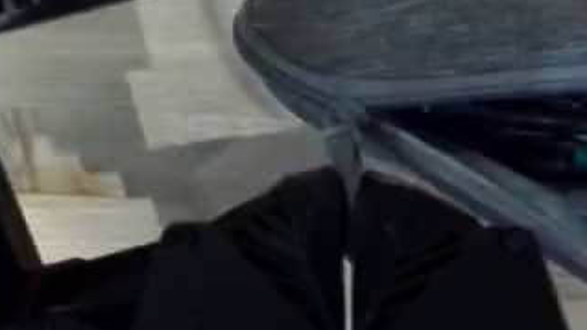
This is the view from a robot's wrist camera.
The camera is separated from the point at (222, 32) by 304 mm.
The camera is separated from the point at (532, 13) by 207 mm.
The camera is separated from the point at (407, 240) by 142 mm.
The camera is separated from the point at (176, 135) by 326 mm.
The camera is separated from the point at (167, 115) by 323 mm.
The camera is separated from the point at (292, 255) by 140 mm.
